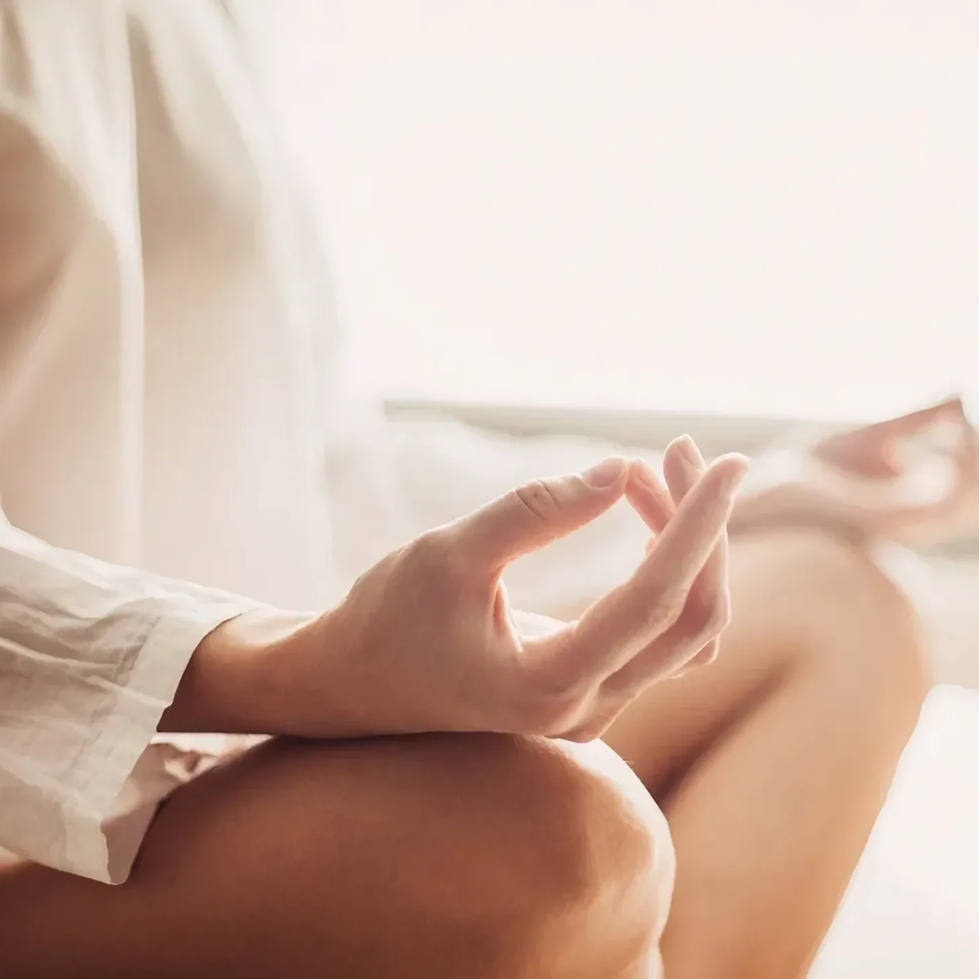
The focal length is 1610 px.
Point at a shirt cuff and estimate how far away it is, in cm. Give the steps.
Pixel: (131, 746)
Endpoints: (84, 876), (191, 599)
Size in pixels = √((191 − 84)² + (876 − 599)²) = 297 px
Actual size ≈ 9.5 cm
Distance from the camera = focal length × actual size ÷ size in pixels = 1610 × 9.5 ÷ 297 = 51.5 cm
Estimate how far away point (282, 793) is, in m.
0.519
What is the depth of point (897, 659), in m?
0.733
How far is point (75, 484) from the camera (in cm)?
66.8
